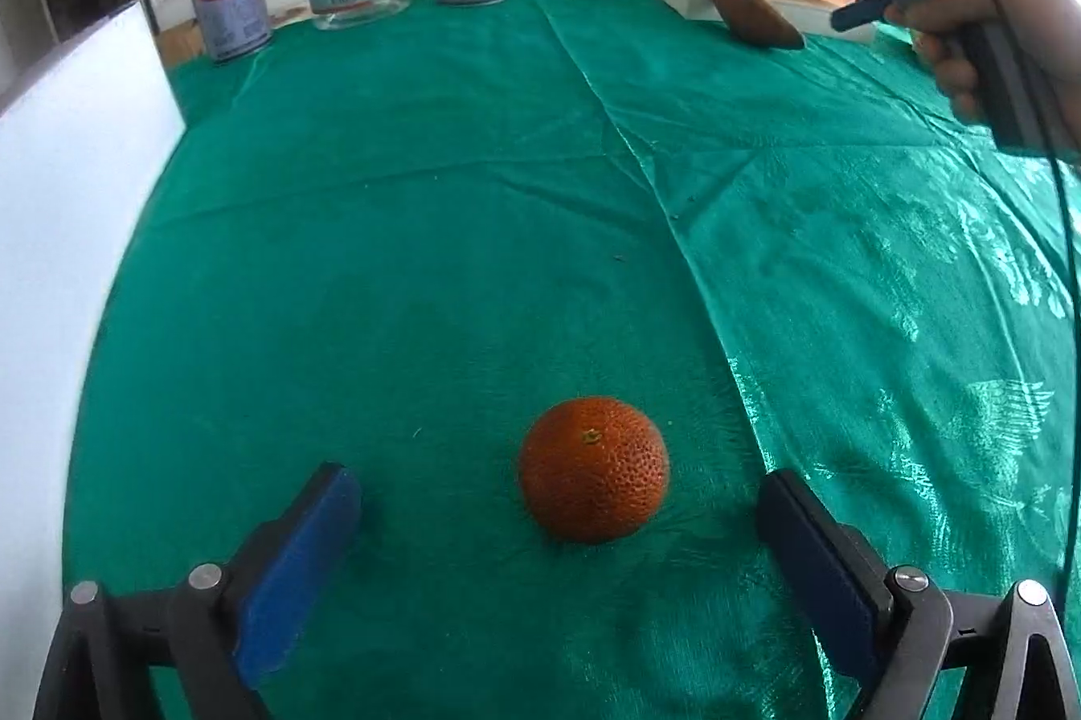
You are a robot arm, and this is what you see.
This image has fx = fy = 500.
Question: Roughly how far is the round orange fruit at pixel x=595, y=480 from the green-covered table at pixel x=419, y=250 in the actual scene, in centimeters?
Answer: 10.5 centimeters

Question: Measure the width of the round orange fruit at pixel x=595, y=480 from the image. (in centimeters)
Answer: 3.2 centimeters

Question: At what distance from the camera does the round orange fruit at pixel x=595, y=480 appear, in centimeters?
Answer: 9.2 centimeters

